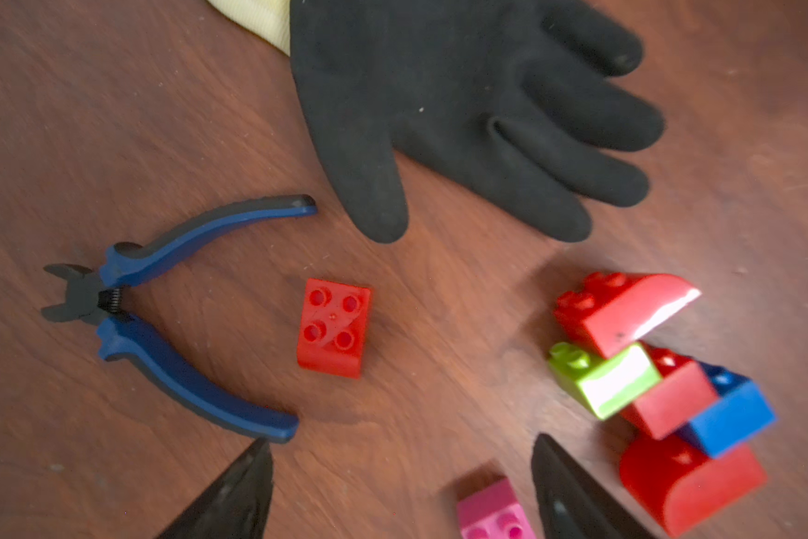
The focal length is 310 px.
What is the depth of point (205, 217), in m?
0.157
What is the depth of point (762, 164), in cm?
16.4
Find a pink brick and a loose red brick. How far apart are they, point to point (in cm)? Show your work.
Pink brick: pixel (490, 510), depth ≈ 15.7 cm
Loose red brick: pixel (333, 326), depth ≈ 15.5 cm
Offset across the image ≈ 11.7 cm
Depth offset = 15.7 − 15.5 = 0.2 cm
Straight-line distance = √(offset across the image² + depth offset²) = √(11.7² + 0.2²) = 11.7 cm
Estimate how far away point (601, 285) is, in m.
0.151
